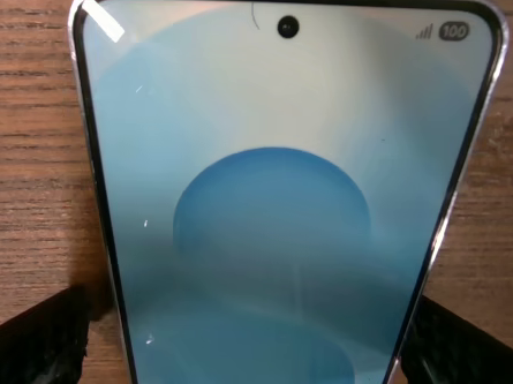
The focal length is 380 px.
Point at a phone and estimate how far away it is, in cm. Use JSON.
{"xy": [284, 103], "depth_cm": 6.6}
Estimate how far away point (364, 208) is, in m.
0.075
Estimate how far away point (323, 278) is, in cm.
8.2
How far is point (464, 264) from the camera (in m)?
0.093
